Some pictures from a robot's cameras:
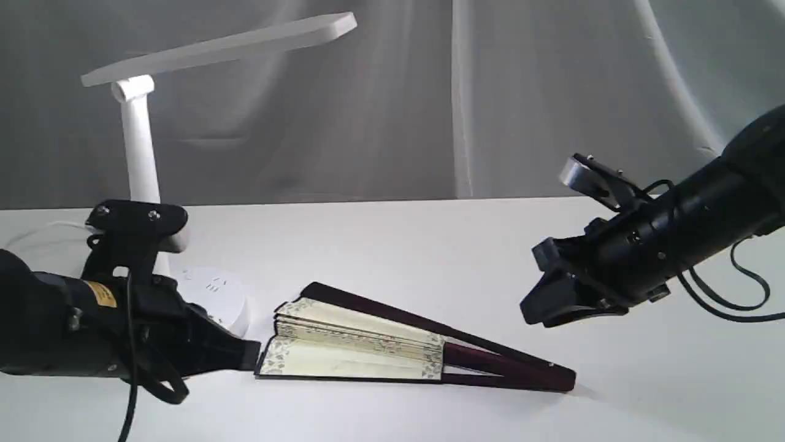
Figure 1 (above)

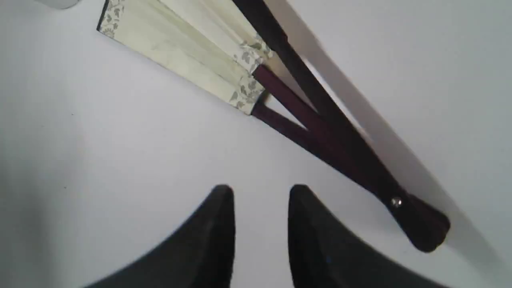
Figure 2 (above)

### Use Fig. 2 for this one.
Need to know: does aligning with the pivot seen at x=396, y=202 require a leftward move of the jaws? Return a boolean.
false

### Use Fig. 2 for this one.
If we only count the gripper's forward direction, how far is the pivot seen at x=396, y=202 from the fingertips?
1.7 in

